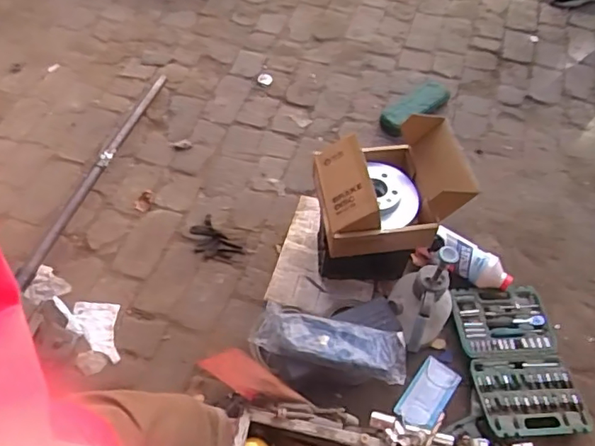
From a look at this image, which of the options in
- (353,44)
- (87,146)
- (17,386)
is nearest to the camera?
(17,386)

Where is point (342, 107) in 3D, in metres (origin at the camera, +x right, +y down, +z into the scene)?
(0.157, -0.403, 1.878)

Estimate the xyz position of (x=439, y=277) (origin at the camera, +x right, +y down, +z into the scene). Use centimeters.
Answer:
(30.8, 11.8, 116.9)

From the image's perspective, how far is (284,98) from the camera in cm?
186.2

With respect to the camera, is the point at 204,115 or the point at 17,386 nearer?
the point at 17,386

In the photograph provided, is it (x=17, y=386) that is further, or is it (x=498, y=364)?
(x=498, y=364)

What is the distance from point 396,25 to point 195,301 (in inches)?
58.50

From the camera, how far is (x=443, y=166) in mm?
1349

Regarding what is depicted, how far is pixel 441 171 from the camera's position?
4.433 ft

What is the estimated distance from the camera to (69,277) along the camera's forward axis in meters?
1.42

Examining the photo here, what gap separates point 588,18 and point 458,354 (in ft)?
5.90

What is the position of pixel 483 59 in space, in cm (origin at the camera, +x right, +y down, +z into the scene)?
(71.7, -62.9, 207.8)

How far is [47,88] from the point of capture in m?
1.76

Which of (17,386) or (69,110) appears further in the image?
(69,110)

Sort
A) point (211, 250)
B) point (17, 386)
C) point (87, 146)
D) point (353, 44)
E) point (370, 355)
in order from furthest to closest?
1. point (353, 44)
2. point (87, 146)
3. point (211, 250)
4. point (370, 355)
5. point (17, 386)

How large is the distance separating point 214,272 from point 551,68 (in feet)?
5.16

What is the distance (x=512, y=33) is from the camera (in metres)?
2.28

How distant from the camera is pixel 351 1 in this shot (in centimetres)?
228.4

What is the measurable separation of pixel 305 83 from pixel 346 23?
43.7 centimetres

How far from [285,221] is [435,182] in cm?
44.7

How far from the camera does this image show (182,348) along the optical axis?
1324mm

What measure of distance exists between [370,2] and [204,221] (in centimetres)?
132.8

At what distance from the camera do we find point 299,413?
55.4 centimetres
